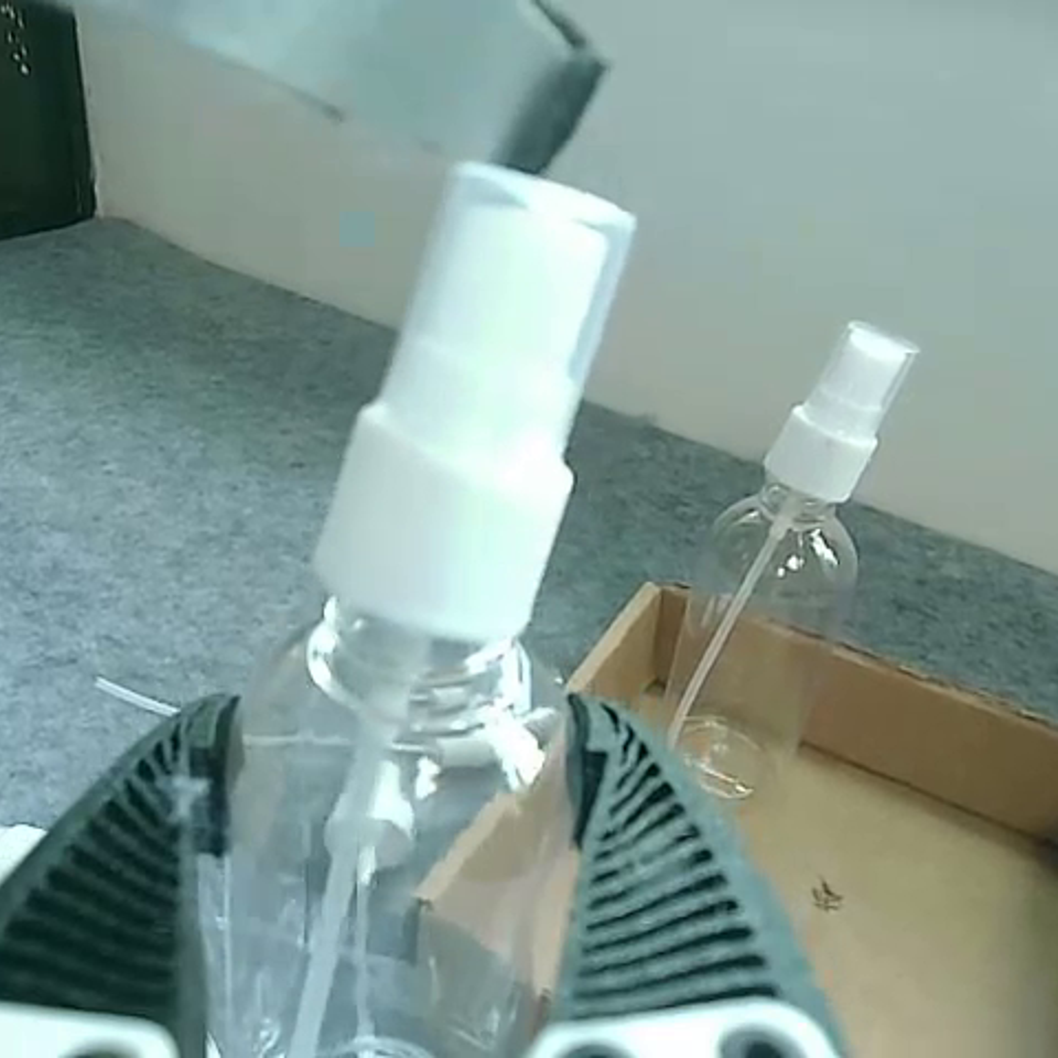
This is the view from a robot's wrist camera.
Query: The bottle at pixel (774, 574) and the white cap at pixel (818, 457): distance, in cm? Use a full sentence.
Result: The distance separating the bottle at pixel (774, 574) and the white cap at pixel (818, 457) is roughly 3.7 centimeters.
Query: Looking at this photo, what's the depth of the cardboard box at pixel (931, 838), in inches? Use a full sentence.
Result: The cardboard box at pixel (931, 838) appears at a camera distance of 11.8 inches.
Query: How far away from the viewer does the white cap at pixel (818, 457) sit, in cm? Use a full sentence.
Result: The z-distance from the camera to the white cap at pixel (818, 457) is 24.8 centimeters.
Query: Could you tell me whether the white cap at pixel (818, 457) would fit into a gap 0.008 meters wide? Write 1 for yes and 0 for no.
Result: 0
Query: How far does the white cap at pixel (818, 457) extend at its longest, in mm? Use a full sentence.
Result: Physically, the white cap at pixel (818, 457) is about 43 millimeters in length.
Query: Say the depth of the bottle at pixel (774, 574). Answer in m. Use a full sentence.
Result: From the viewpoint of this photo, the bottle at pixel (774, 574) is 0.269 meters away.
